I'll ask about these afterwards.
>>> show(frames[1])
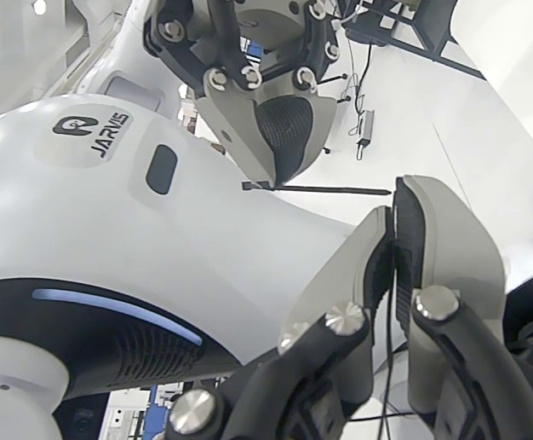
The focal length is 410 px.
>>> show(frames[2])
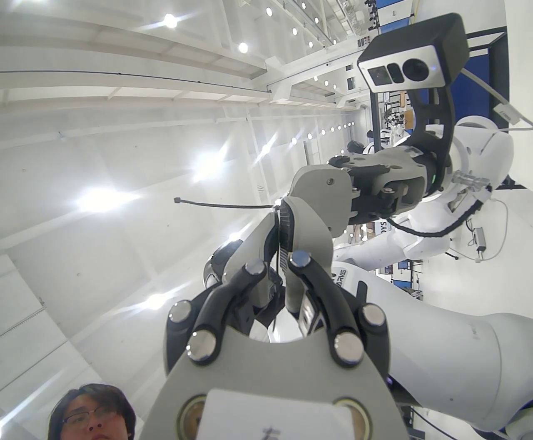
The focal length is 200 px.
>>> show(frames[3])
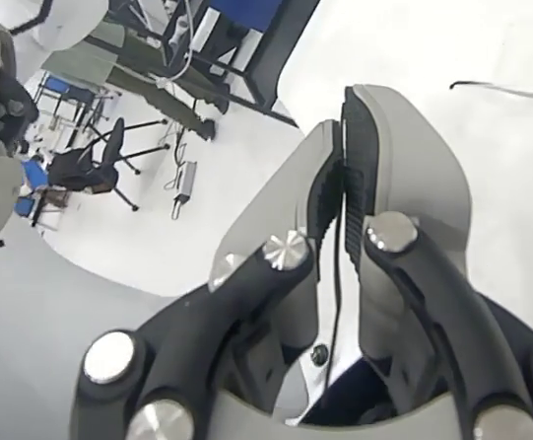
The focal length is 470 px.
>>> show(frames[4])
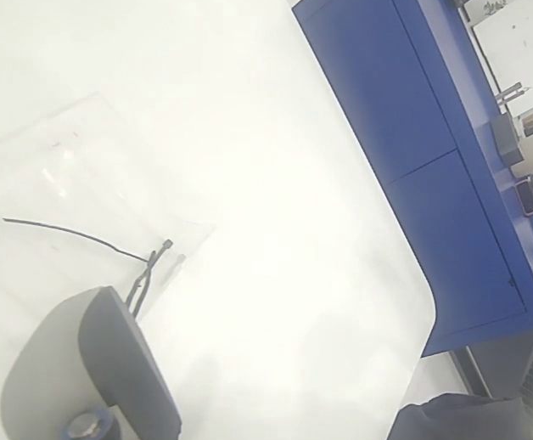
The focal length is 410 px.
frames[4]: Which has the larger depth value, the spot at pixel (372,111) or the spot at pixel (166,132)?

spot at pixel (372,111)

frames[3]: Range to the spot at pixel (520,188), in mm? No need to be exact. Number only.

393

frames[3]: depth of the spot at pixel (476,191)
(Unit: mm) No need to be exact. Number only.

432

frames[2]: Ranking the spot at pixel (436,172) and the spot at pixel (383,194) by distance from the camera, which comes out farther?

spot at pixel (436,172)

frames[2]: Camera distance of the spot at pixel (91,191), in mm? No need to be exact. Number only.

2895

